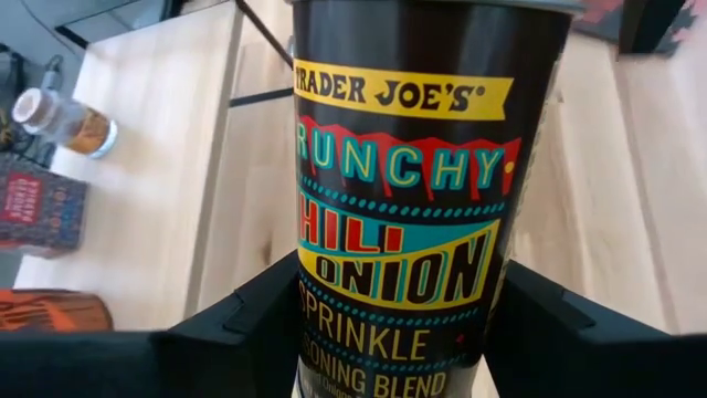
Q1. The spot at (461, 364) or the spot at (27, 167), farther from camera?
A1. The spot at (27, 167)

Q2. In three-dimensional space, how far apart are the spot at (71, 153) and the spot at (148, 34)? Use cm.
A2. Around 13.7 centimetres

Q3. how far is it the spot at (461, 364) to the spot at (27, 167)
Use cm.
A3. Around 34.5 centimetres

